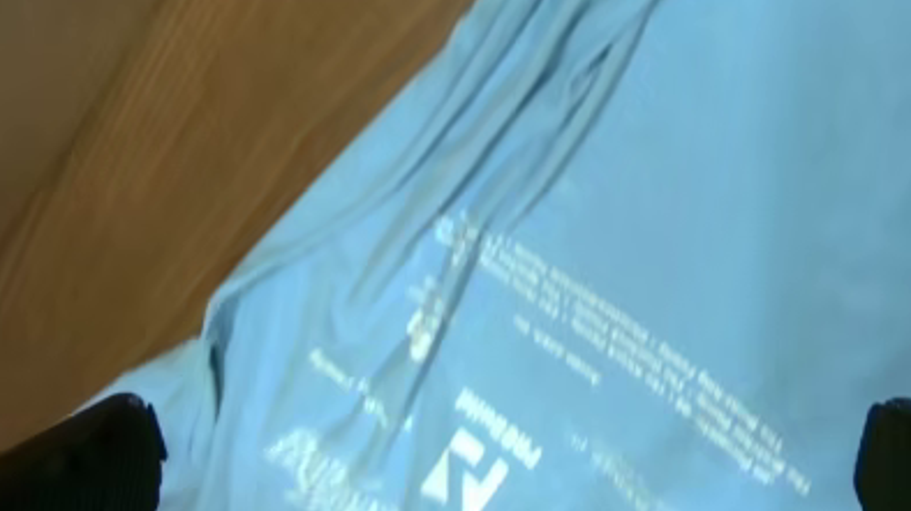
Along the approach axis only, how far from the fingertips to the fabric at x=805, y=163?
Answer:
Roughly 23.8 centimeters.
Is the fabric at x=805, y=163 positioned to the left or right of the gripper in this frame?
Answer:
Right.
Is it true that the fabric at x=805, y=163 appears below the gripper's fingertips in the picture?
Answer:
No.
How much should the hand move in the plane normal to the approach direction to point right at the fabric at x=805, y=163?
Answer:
Right 13.3 centimeters; down 7.1 centimeters.
